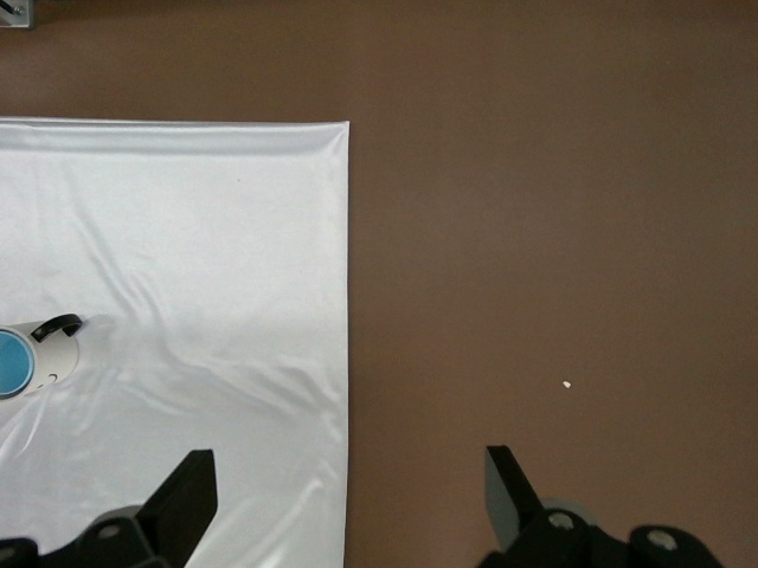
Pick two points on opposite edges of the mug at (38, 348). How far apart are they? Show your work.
Physical size: about 8.2 cm
Edges: (34, 322), (45, 385)
Apparent size = sqrt((45 - 34)^2 + (385 - 322)^2) = 64 px
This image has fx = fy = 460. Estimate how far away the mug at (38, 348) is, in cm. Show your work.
Distance = focal length * physical size / apparent size = 460 * 8.2 / 64 = 58.9 cm
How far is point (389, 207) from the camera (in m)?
0.621
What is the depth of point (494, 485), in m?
0.134
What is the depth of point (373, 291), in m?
0.627
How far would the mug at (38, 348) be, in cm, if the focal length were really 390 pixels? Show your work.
Distance = focal length * physical size / apparent size = 390 * 8.2 / 64 = 50.0 cm
